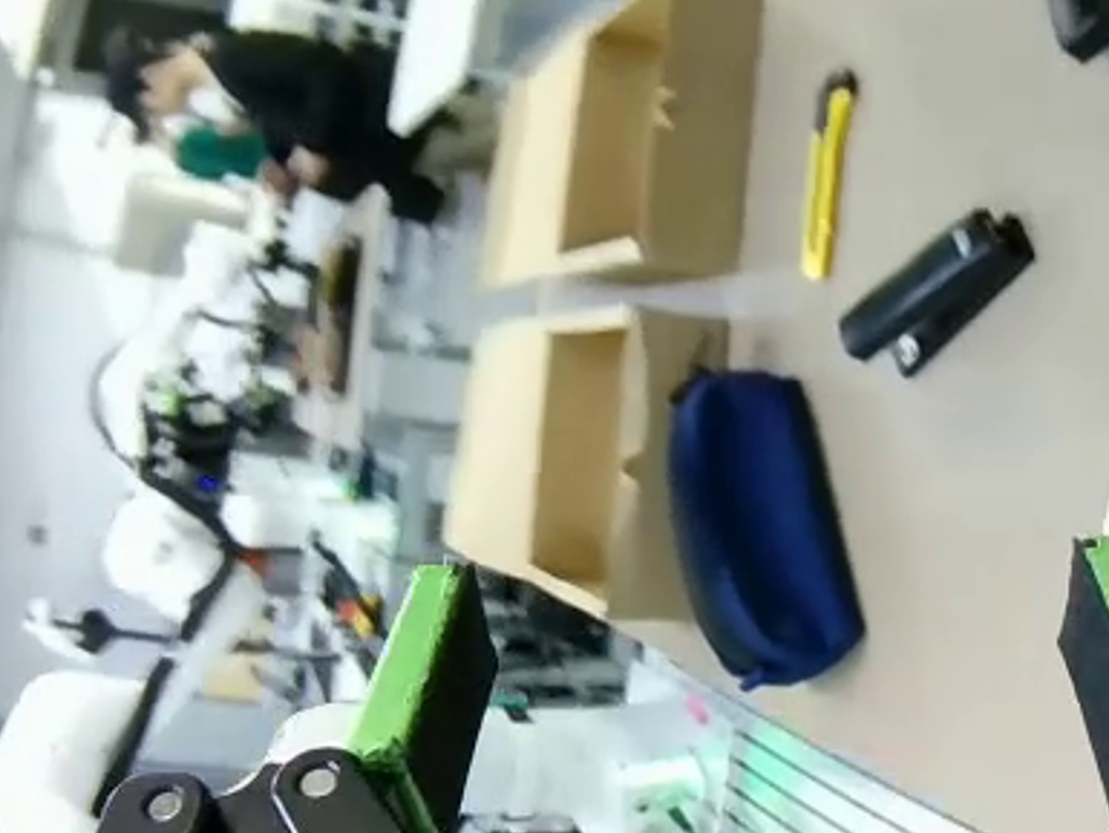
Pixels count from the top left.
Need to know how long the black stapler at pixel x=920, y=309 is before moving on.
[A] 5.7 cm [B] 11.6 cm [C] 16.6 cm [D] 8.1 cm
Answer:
B
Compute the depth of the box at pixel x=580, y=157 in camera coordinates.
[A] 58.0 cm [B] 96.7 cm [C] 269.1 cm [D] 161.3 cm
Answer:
B
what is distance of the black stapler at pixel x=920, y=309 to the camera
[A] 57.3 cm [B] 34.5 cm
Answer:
A
